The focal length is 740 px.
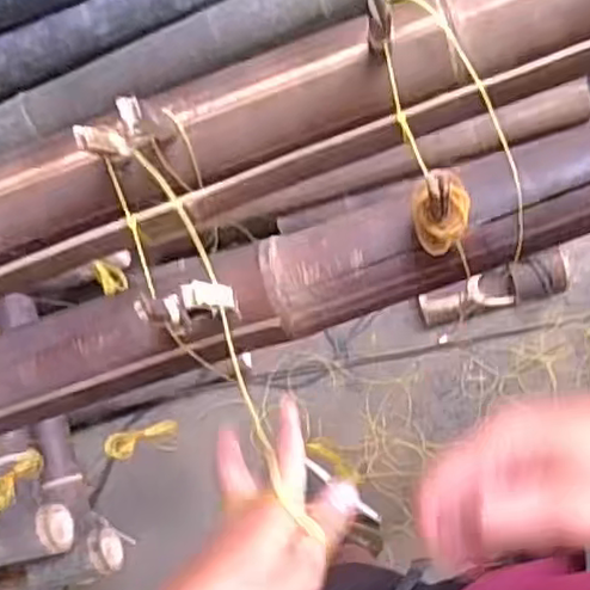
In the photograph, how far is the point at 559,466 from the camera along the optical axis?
0.931 feet

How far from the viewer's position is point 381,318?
57.19 inches

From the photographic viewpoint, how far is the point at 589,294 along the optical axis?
136.0cm

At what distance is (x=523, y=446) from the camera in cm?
29.2

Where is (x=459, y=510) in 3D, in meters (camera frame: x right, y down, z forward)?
(0.069, 0.090, 0.296)

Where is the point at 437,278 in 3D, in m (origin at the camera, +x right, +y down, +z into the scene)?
(0.101, -0.010, 0.518)

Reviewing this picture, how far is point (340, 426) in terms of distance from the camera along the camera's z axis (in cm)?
149.7

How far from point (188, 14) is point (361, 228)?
0.70 metres

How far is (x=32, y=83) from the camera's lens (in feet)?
3.85

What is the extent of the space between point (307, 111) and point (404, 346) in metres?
0.96

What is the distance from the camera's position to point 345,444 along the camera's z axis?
1.50 meters

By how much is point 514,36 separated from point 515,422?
0.32 metres

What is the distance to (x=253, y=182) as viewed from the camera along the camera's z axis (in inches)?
20.85

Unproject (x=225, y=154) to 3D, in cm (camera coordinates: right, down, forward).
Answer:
(-4.2, -9.2, 55.7)

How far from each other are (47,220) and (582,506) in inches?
18.53

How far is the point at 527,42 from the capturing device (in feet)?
1.69
